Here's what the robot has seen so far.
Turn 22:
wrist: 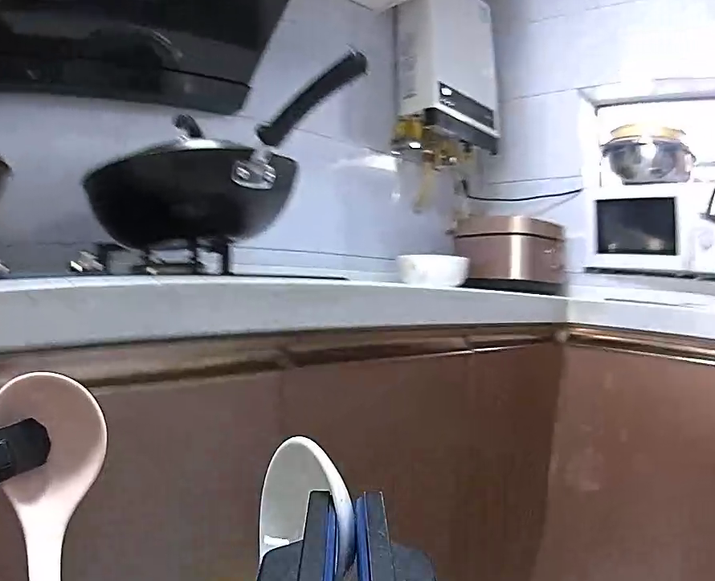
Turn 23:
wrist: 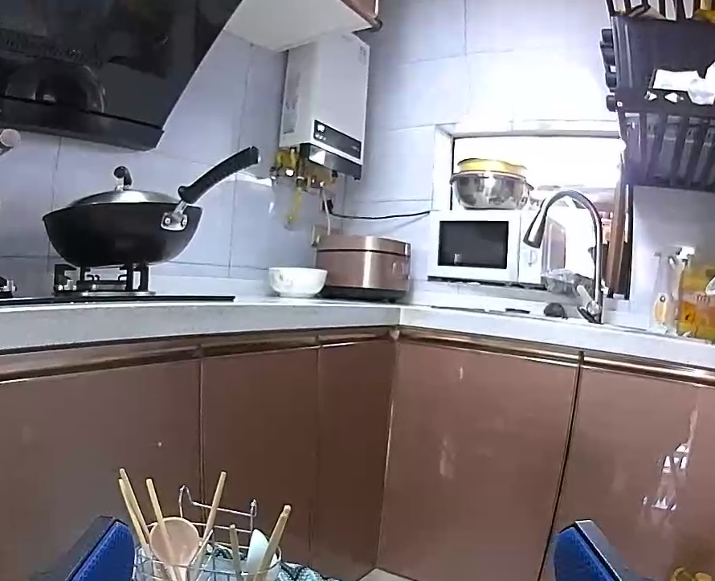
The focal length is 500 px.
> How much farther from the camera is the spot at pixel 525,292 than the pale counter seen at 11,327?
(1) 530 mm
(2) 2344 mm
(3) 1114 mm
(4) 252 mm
3
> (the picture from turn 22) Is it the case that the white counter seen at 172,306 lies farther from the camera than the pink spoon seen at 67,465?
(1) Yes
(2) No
1
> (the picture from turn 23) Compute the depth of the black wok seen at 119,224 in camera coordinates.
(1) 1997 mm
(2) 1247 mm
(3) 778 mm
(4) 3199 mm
3
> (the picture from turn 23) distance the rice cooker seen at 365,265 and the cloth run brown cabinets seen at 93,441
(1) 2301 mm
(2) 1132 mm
2
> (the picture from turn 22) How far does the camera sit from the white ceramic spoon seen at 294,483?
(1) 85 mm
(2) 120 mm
2
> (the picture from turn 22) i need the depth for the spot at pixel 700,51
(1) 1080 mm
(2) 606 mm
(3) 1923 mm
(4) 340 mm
1
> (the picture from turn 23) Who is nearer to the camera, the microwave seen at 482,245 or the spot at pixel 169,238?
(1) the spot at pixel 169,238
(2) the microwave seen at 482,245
1
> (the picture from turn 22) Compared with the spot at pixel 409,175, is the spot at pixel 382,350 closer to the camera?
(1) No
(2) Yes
2
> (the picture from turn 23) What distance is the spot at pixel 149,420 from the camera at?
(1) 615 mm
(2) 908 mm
1
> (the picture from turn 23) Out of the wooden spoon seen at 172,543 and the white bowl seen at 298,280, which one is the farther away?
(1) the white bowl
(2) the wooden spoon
1
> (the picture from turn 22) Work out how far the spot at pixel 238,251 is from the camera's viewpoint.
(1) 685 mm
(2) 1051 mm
2
